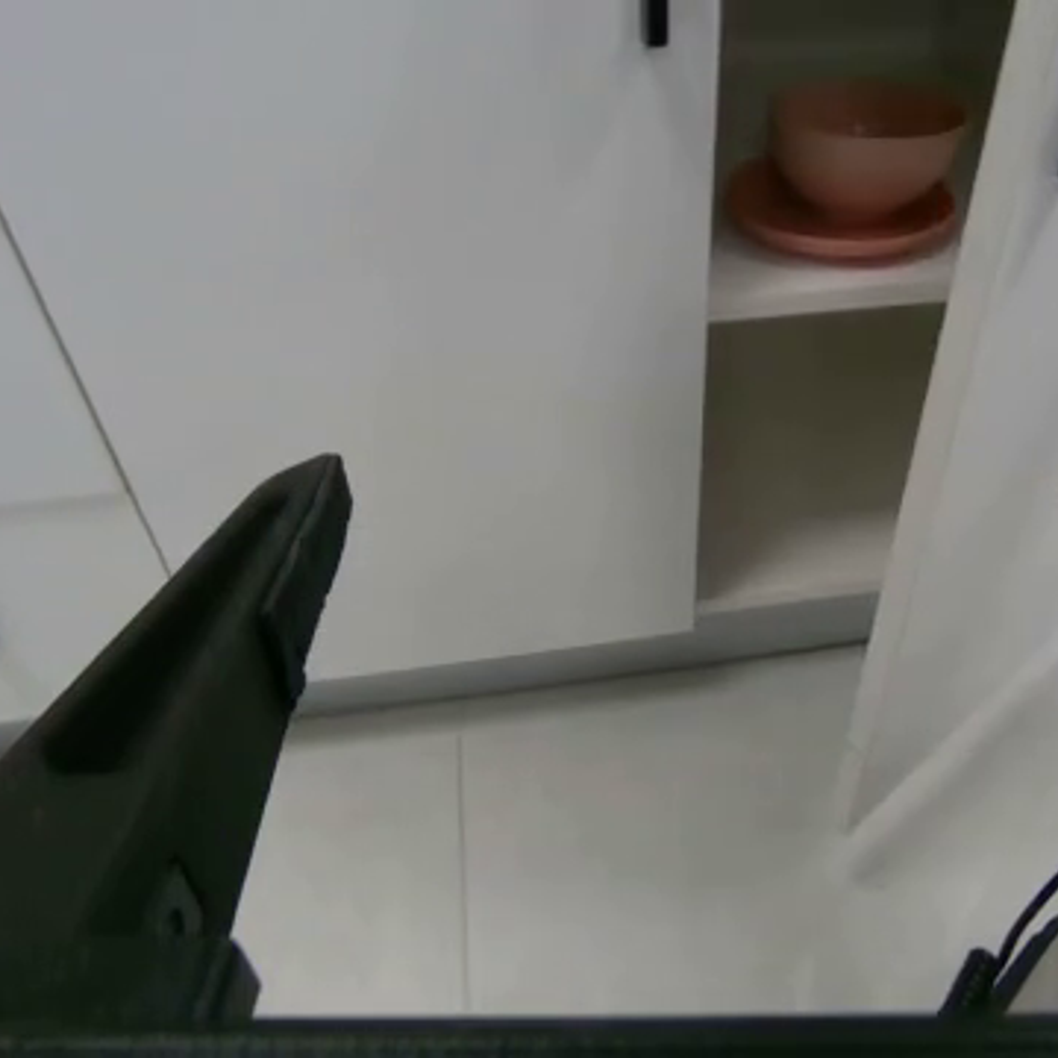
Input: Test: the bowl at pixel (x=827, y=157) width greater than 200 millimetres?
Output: No.
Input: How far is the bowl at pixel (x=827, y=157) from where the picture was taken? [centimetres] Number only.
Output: 65.4
